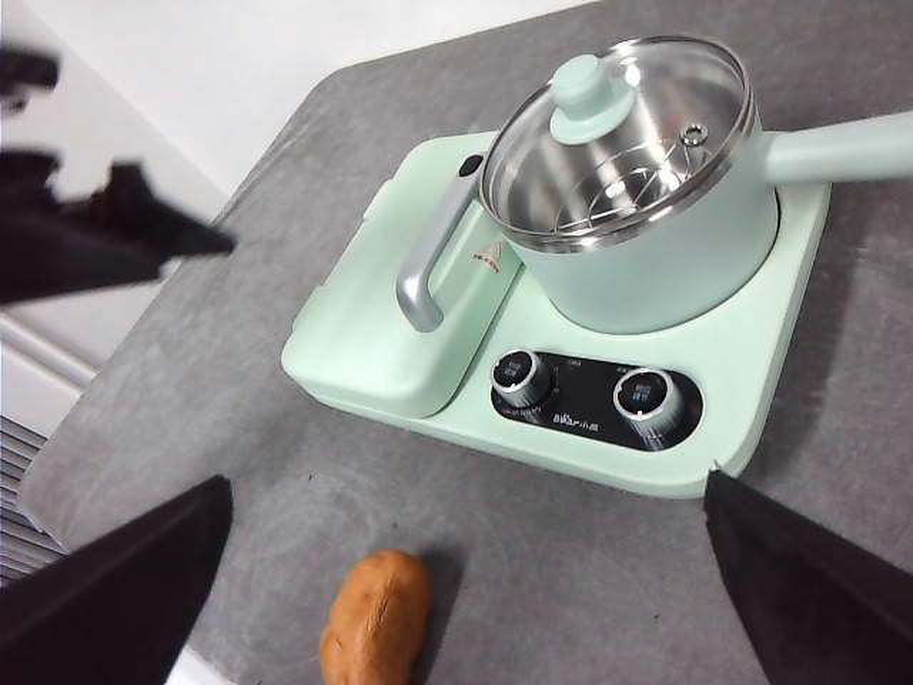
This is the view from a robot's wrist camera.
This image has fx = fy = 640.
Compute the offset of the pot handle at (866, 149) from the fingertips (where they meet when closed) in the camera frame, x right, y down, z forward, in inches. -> (7.4, -4.7, 7.2)
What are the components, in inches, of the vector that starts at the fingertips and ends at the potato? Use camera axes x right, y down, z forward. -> (-2.2, 5.6, 9.9)
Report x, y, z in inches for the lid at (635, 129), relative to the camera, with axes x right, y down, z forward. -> (3.7, -4.6, 14.1)
